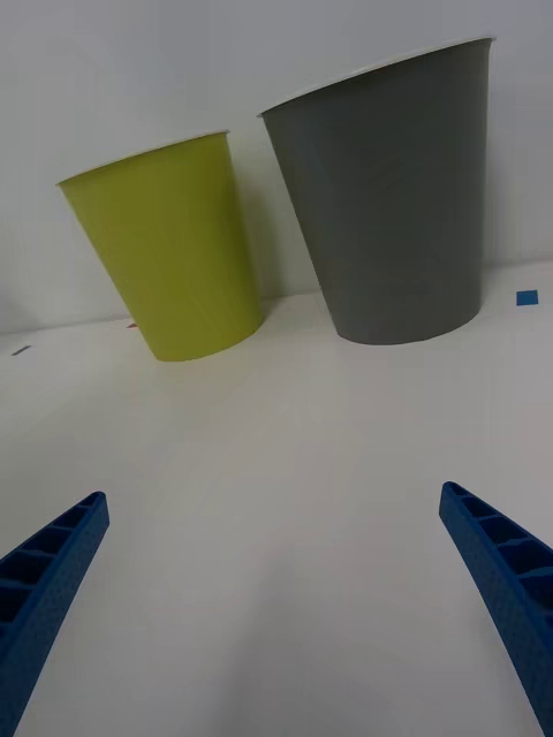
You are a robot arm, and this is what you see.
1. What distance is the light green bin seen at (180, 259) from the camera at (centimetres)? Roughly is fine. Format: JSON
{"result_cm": 49}
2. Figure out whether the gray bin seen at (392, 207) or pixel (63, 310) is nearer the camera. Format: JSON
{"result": "gray bin seen at (392, 207)"}
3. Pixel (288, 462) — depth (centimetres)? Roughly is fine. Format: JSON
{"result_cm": 33}
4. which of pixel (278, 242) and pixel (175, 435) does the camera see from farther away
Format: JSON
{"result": "pixel (278, 242)"}
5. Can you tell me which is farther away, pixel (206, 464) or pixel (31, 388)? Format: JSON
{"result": "pixel (31, 388)"}
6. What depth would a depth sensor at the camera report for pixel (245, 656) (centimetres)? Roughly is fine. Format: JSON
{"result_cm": 21}
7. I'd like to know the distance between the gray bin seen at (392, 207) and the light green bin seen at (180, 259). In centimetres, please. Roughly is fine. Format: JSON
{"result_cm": 23}
